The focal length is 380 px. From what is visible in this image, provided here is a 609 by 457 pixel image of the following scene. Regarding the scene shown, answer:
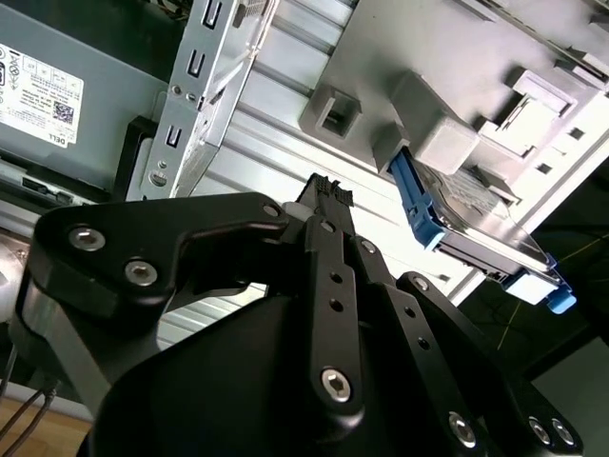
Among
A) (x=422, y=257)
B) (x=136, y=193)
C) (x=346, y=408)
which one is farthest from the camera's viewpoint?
(x=422, y=257)

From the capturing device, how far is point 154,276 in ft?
0.236

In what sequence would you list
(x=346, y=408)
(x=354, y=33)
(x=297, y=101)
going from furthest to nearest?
(x=297, y=101)
(x=354, y=33)
(x=346, y=408)

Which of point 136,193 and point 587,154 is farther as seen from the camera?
point 587,154

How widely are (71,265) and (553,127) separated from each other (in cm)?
38.7

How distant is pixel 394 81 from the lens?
323mm

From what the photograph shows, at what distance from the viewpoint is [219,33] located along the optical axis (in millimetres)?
159

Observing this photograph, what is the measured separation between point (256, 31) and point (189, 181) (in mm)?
119

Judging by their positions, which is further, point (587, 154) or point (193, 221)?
point (587, 154)

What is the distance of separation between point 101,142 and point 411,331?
0.633 feet

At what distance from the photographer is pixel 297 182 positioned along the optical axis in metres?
0.389

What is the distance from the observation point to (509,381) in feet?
0.295

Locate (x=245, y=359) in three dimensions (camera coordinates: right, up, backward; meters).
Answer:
(-0.011, -0.025, -0.070)

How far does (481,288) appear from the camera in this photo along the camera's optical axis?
1497 mm

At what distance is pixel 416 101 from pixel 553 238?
1.370m

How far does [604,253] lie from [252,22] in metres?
1.657

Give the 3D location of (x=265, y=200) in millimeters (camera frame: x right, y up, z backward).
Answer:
(-12, 8, -116)

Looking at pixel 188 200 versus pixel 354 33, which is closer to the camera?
pixel 188 200

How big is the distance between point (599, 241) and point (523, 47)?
4.596 ft

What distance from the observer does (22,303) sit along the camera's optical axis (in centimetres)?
7.6

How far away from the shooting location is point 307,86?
0.335 m

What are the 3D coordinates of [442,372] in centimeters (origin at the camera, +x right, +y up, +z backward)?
(2.9, -3.0, -7.8)

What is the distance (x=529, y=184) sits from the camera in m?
0.377
